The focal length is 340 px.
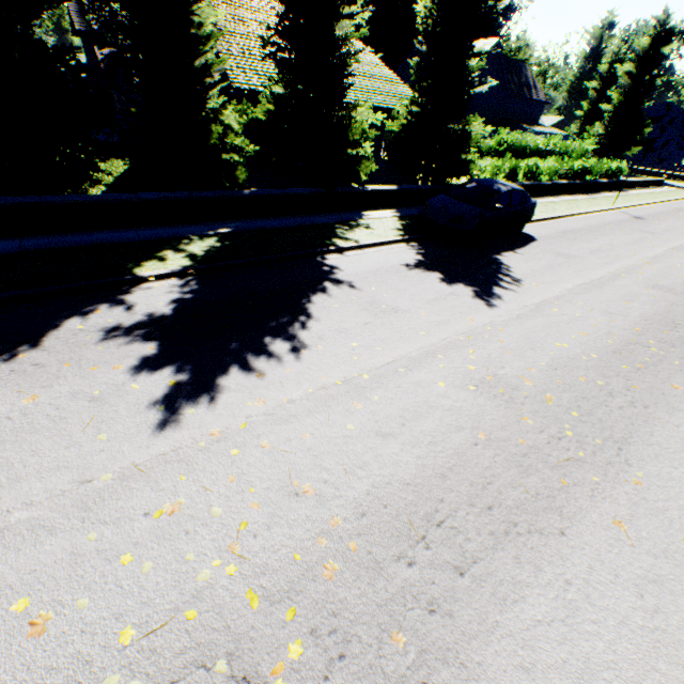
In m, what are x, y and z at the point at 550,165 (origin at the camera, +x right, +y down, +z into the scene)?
(12.99, -11.00, 21.27)

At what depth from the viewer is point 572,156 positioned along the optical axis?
2472 cm

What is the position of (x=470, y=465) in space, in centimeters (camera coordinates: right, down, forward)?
(144, 138, 384)

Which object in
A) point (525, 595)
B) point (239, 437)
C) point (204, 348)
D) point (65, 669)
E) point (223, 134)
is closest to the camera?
point (65, 669)

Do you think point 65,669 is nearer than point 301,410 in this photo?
Yes

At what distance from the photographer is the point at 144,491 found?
3.22 metres

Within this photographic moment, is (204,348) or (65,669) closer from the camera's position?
(65,669)

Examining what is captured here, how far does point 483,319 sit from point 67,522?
266 inches

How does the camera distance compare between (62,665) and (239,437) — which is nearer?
(62,665)

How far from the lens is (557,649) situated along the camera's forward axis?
100 inches

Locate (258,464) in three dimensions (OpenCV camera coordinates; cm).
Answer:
(-88, 128, 358)

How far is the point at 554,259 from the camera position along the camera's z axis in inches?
416

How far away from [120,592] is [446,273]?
8.34 m

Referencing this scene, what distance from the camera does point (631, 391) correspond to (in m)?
5.29

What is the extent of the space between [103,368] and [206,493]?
254 cm

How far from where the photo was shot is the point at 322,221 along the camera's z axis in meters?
11.2

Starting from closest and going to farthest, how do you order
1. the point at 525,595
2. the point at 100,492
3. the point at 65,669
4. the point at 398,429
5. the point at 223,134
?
the point at 65,669 → the point at 525,595 → the point at 100,492 → the point at 398,429 → the point at 223,134

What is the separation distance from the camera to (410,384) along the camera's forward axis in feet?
16.1

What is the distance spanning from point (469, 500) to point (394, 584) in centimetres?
116

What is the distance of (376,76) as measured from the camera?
54.1 feet

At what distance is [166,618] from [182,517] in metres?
0.74

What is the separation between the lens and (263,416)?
163 inches

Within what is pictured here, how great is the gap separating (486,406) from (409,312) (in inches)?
102
